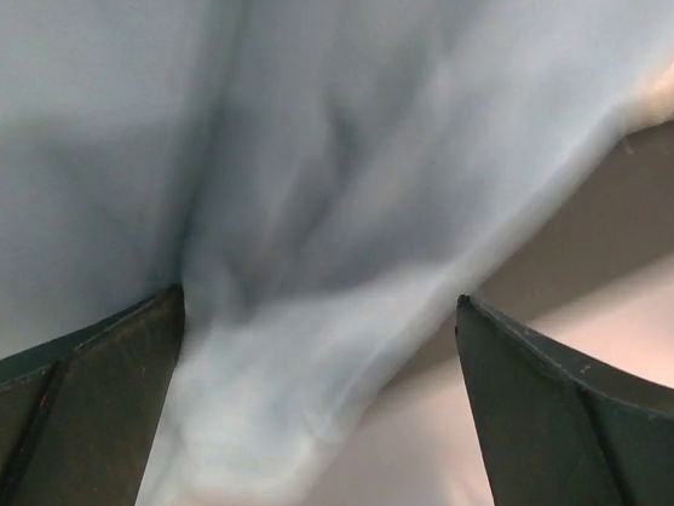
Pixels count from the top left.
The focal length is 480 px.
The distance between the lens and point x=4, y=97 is 10.2 centimetres.
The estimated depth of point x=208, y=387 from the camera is 18.7 centimetres.
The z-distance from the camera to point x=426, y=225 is 18.3 centimetres.
